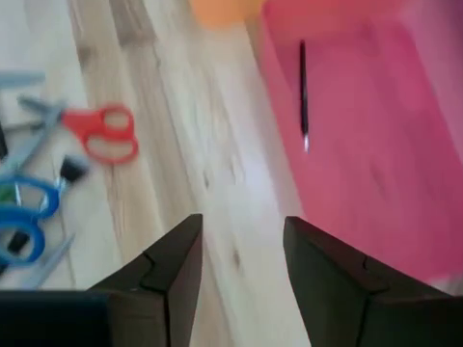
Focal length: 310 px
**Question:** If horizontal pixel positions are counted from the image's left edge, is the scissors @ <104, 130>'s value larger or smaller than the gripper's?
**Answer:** smaller

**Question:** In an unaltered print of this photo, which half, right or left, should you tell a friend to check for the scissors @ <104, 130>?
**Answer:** left

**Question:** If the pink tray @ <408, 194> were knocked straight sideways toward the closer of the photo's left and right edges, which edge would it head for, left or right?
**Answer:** right

